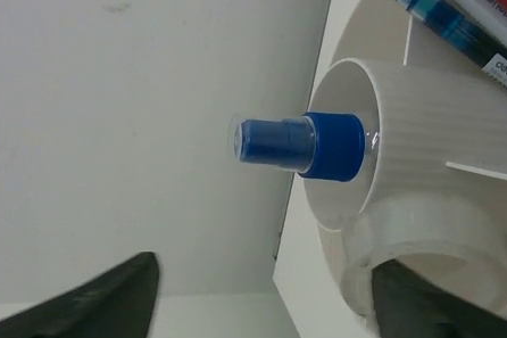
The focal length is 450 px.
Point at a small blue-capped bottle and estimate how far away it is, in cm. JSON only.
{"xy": [321, 146], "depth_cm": 13.4}
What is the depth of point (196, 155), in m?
0.555
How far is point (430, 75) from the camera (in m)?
0.142
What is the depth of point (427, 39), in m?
0.149
